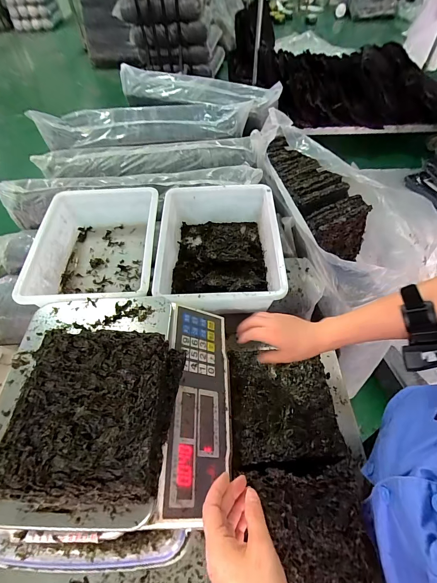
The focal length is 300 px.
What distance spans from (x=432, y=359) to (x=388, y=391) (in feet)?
2.88

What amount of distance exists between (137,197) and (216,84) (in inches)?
30.43

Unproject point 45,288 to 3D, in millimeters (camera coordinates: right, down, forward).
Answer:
(-398, -7, 694)

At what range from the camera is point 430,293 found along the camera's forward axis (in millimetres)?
380

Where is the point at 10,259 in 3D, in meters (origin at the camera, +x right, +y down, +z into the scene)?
(-0.559, -0.087, 0.810)

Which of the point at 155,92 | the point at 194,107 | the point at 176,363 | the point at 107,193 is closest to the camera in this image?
the point at 176,363

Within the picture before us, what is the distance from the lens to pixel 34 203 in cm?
90.1

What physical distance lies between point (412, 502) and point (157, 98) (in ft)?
5.18

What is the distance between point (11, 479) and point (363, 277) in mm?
608

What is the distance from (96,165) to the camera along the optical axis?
3.368ft

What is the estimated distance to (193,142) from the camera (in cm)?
104.7

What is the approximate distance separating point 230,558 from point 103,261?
2.245ft

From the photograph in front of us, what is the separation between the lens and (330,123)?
2.11m

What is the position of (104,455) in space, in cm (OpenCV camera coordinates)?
(-12.8, 18.5, 33.8)

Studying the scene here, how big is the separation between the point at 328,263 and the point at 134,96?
129.3 cm

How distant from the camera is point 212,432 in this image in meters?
0.46

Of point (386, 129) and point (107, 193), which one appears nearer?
point (107, 193)

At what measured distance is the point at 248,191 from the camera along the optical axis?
78.8 centimetres

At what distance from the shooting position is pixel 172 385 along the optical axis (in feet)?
1.39

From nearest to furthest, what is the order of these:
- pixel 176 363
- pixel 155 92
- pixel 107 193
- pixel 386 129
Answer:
pixel 176 363, pixel 107 193, pixel 155 92, pixel 386 129

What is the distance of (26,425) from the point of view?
1.181 ft

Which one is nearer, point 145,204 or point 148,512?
point 148,512

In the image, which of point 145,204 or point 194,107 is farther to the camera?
point 194,107
